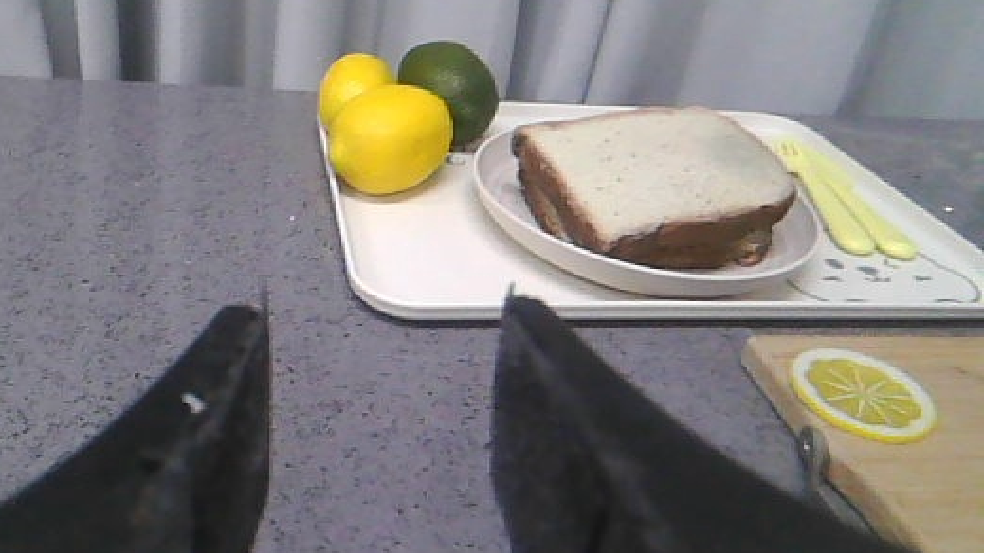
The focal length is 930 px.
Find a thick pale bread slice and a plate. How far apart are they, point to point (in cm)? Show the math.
Thick pale bread slice: at (666, 186), depth ≈ 50.8 cm
Plate: at (797, 233), depth ≈ 54.5 cm
Gap in the image plane ≈ 9.2 cm
Depth gap = 54.5 - 50.8 = 3.7 cm
Total distance = sqrt(gap in the image plane^2 + depth gap^2) = sqrt(9.2^2 + 3.7^2) = 9.9 cm
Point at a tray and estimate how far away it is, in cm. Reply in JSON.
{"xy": [429, 256], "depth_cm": 51.1}
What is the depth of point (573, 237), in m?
0.49
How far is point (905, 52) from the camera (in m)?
0.80
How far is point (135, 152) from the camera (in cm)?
59.2
